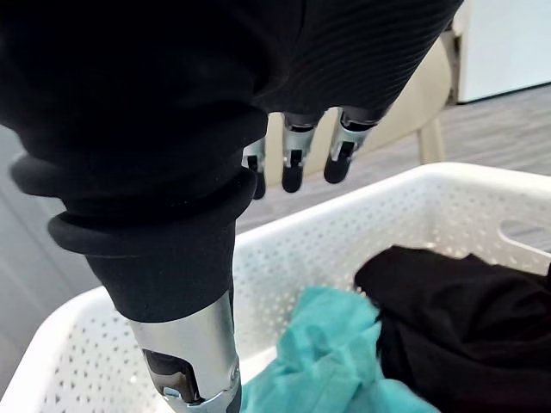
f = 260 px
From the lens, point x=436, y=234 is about 0.29m away.
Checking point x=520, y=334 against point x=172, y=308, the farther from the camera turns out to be point x=520, y=334.
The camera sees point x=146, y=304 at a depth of 0.07m.
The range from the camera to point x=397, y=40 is 0.07m.
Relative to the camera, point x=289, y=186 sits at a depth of 0.18m.
